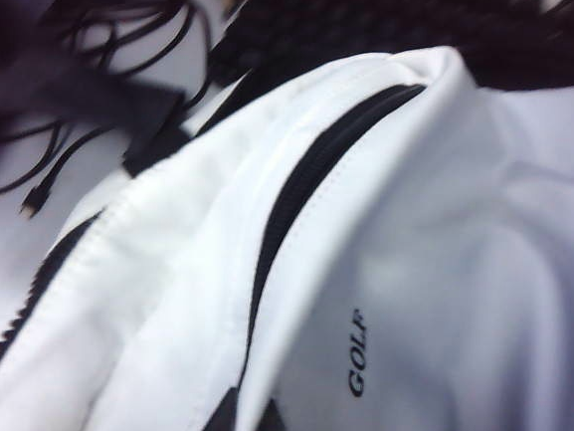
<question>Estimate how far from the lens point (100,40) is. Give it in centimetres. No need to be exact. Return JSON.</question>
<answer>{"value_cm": 39}</answer>
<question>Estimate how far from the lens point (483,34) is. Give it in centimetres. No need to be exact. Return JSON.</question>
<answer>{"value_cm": 30}</answer>
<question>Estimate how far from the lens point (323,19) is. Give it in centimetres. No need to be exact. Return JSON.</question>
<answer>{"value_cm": 32}</answer>
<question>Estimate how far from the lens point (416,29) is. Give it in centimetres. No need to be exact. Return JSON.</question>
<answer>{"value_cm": 31}</answer>
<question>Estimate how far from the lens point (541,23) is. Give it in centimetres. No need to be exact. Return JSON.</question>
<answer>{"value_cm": 29}</answer>
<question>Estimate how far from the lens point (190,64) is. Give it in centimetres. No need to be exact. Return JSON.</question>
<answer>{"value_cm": 37}</answer>
